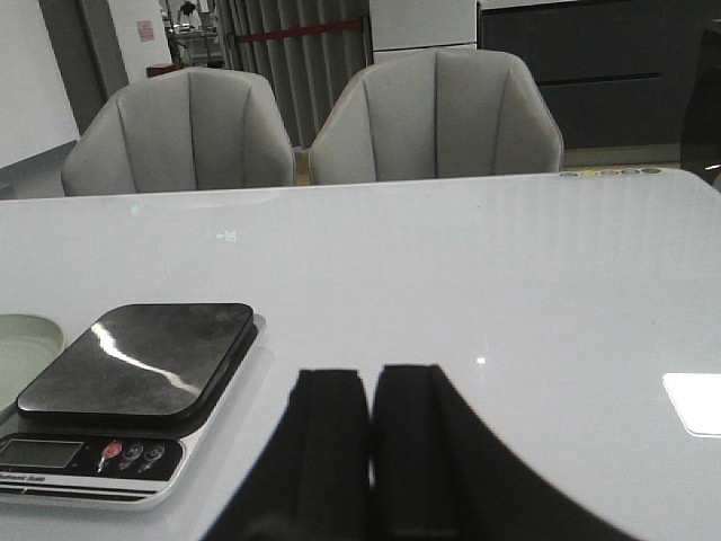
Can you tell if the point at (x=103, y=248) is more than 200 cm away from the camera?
Nope
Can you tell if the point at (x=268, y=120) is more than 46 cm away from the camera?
Yep
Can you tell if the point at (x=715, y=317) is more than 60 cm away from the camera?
Nope
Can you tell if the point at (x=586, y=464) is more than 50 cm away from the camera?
Nope
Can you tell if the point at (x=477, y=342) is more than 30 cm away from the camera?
Yep
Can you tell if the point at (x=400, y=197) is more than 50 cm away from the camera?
Yep
